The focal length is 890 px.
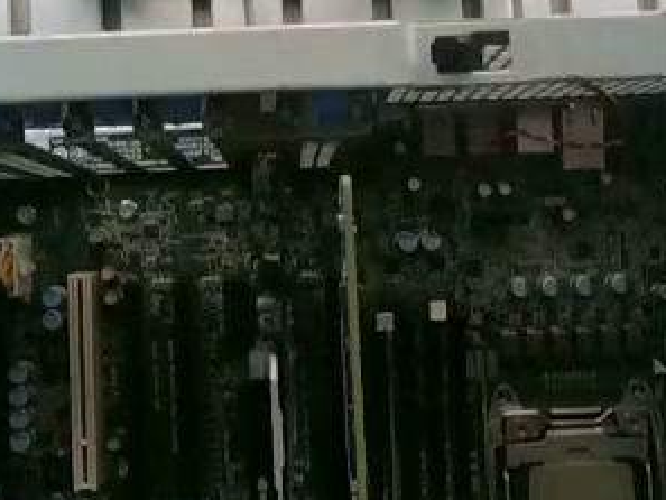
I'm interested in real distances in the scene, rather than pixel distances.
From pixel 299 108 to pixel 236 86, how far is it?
0.04 meters

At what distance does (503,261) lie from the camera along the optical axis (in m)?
0.37

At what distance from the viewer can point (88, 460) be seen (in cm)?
34.7

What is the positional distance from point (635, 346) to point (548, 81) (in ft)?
0.59

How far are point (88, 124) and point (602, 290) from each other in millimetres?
224

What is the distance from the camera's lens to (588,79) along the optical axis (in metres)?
0.22

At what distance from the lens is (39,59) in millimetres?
214

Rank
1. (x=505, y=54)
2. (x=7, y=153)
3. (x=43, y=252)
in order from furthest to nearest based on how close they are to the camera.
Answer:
(x=43, y=252) → (x=7, y=153) → (x=505, y=54)

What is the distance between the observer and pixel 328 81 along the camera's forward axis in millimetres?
217

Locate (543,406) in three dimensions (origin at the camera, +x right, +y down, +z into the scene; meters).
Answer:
(0.086, 0.064, 0.368)

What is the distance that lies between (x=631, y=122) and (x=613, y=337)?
0.292 feet

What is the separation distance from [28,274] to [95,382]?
0.05m

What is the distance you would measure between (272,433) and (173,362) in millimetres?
50

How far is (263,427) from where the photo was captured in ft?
1.17

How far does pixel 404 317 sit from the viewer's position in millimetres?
364

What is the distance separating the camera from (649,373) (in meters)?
0.37

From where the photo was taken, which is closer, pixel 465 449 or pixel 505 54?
pixel 505 54

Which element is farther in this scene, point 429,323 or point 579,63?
point 429,323

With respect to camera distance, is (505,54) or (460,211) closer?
(505,54)

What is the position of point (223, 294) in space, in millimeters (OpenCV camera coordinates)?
(-45, 18, 364)

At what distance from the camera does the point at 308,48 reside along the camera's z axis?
0.713 feet

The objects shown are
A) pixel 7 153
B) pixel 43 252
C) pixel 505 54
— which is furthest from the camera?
pixel 43 252

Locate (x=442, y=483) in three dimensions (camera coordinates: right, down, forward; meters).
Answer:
(0.044, 0.094, 0.366)
